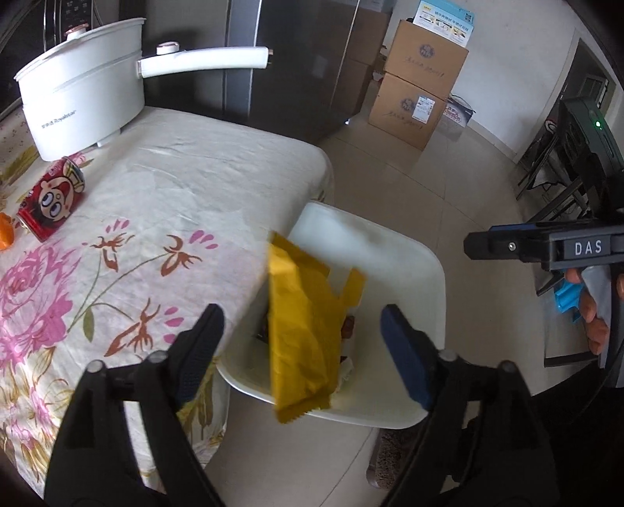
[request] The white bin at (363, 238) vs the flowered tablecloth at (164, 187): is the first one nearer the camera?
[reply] Nope
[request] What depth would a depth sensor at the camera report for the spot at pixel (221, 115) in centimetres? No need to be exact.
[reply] 43 cm
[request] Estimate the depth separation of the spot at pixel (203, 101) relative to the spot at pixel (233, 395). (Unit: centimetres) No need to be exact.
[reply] 7 cm
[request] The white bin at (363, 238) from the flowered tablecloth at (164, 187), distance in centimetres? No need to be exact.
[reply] 24 cm
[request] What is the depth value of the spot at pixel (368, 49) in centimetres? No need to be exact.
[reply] 68 cm
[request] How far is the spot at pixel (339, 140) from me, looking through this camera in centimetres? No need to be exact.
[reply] 89 cm
